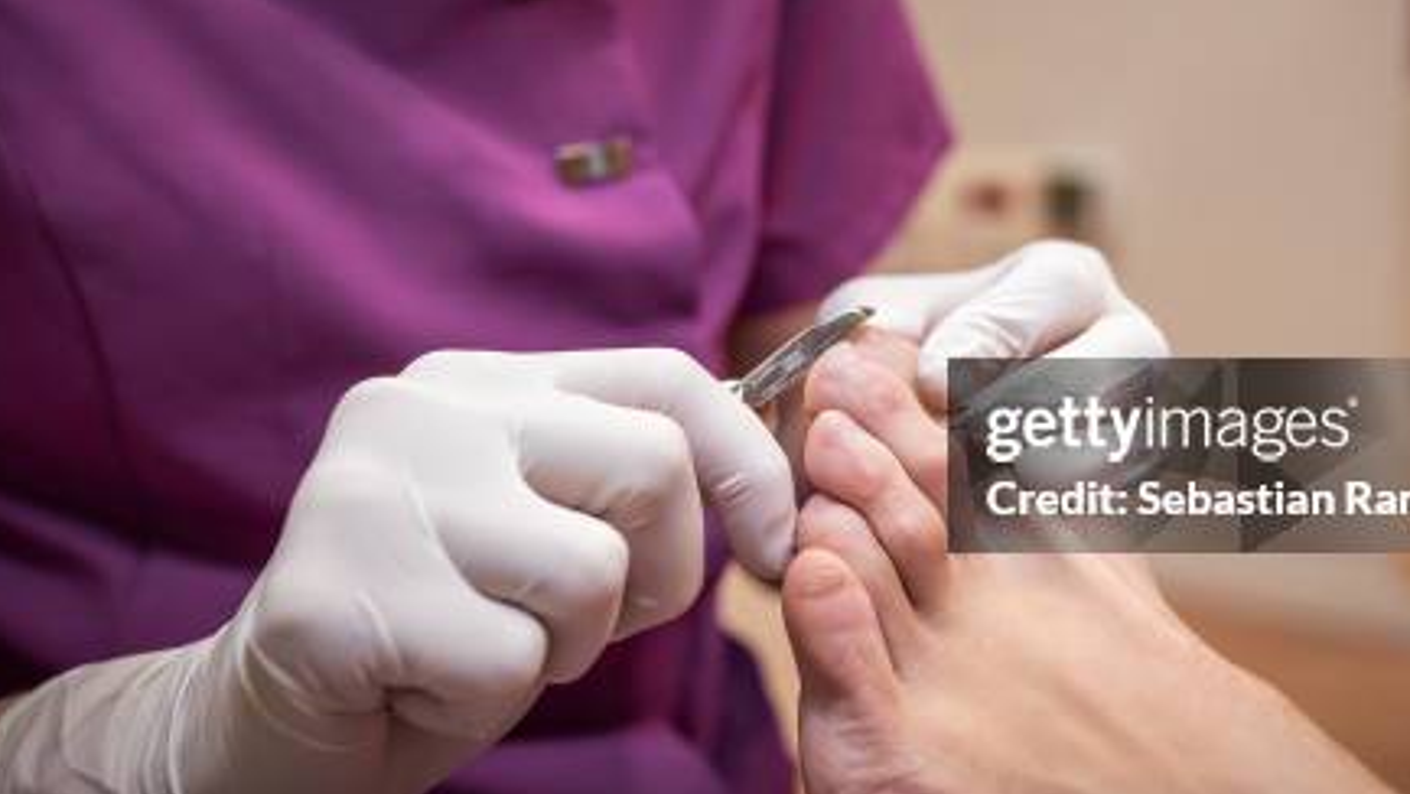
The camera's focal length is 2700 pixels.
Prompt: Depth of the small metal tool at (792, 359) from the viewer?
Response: 54.2cm.

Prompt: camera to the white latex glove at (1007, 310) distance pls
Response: 55.7cm.

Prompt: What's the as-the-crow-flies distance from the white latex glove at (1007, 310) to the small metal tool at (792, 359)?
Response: 4.8cm.

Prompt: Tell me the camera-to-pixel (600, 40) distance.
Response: 60.1cm.

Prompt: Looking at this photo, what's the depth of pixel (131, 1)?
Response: 54.5cm.

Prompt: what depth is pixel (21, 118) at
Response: 52.9cm.

